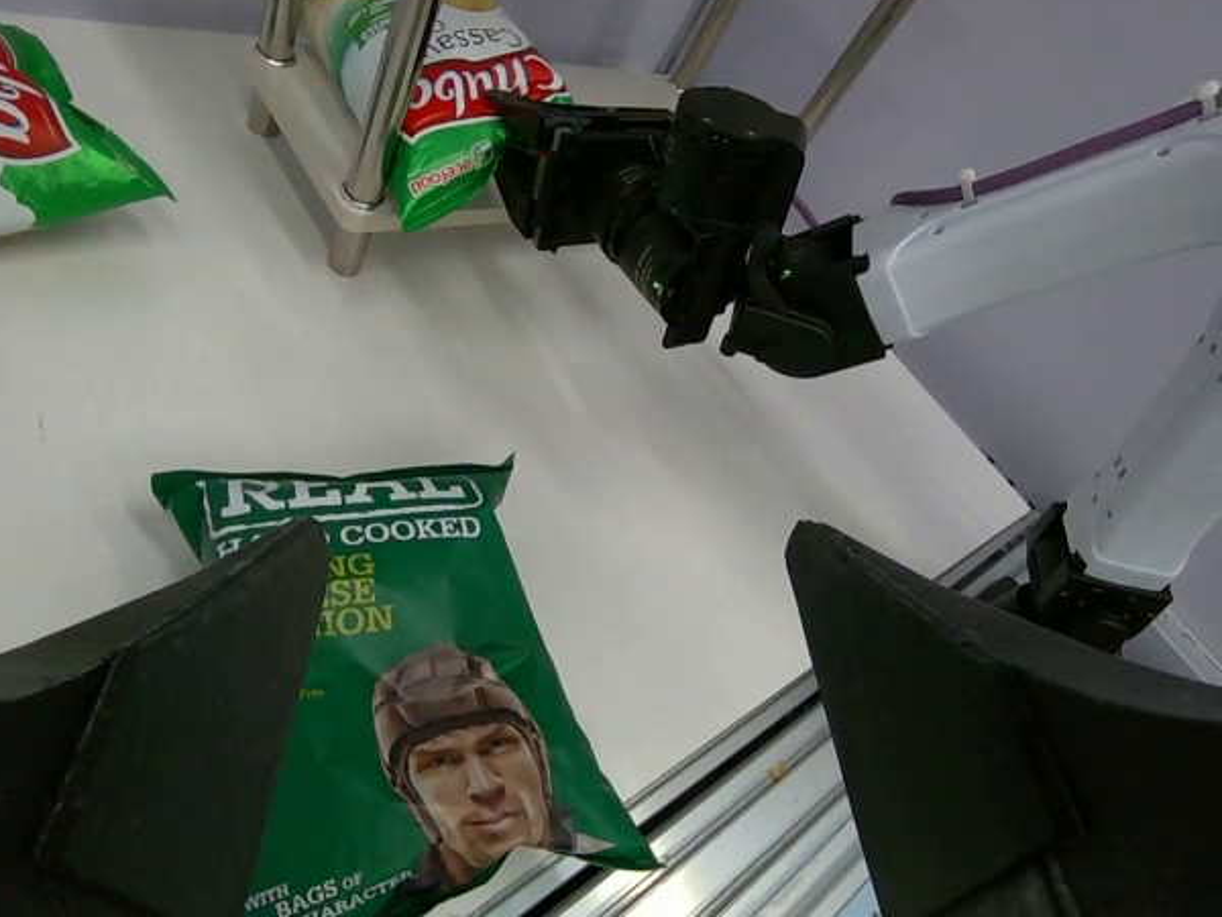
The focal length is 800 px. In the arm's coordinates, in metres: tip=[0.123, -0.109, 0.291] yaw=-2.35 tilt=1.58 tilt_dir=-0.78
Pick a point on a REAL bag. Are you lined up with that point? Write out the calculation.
REAL bag: at (396, 693)
Going straight down, the gripper lands at: (332, 828)
Gap right in the picture: about 0.017 m
Gap up in the picture: about 0.057 m
Picture right, in the arm's axes = (cos(yaw), sin(yaw)) = (cos(-2.35), sin(-2.35)) = (-0.703, -0.711)
Picture up, in the arm's axes = (-sin(yaw), cos(yaw)) = (0.711, -0.703)
Move = gap right * picture right + gap up * picture up = 0.017 * (-0.703, -0.711) + 0.057 * (0.711, -0.703) = (0.029, -0.052) m
New position = tip + move = (0.123, -0.109) + (0.029, -0.052) = (0.152, -0.161) m
Length of the move = sqrt(0.029^2 + (-0.052)^2) = 0.060 m
Lined up (within 0.02 m)? 0.060 >= 0.02, so no
